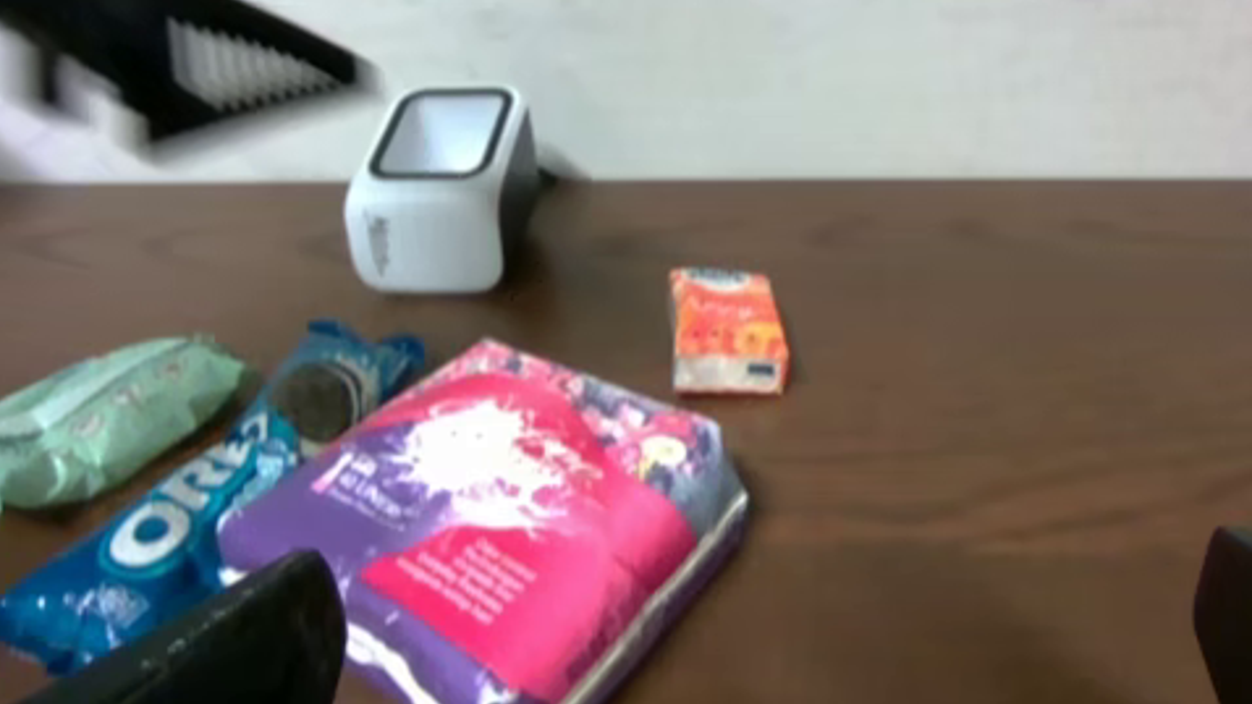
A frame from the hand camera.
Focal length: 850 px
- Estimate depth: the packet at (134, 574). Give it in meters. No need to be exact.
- 0.28 m
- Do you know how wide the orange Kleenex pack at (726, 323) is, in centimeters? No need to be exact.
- 5 cm
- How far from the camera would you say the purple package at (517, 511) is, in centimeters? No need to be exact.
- 26 cm
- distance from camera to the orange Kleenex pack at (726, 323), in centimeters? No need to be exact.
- 39 cm
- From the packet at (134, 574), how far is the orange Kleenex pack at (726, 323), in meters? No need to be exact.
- 0.24 m
